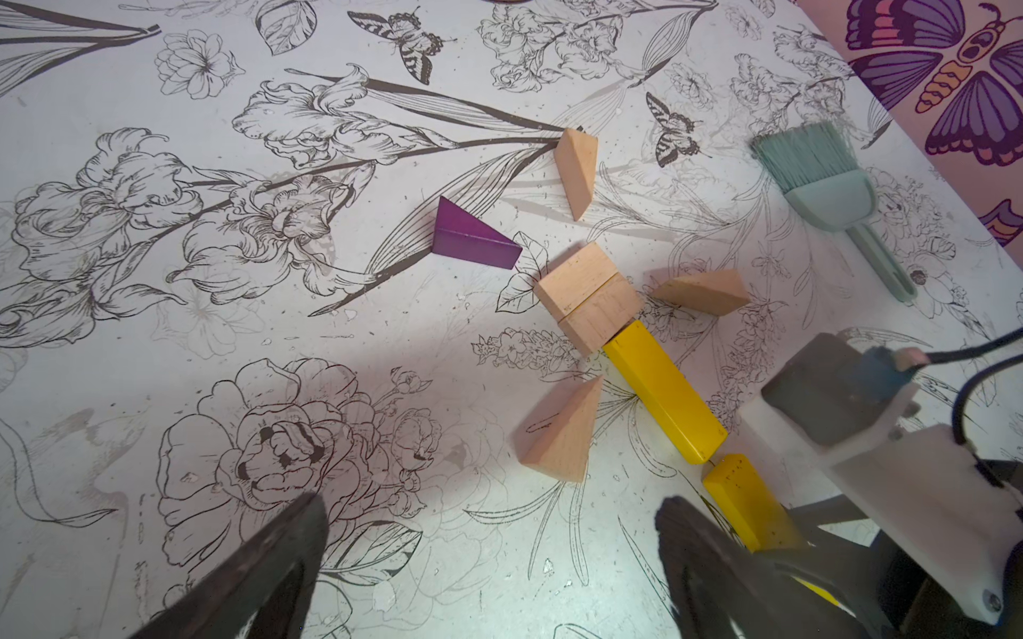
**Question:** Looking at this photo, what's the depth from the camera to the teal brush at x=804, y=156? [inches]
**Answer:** 14.9 in, roughly.

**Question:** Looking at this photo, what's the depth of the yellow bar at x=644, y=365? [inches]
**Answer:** 9.6 in, roughly.

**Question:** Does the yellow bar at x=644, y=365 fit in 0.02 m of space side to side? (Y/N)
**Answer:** N

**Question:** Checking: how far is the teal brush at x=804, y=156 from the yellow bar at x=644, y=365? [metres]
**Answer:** roughly 0.324 m

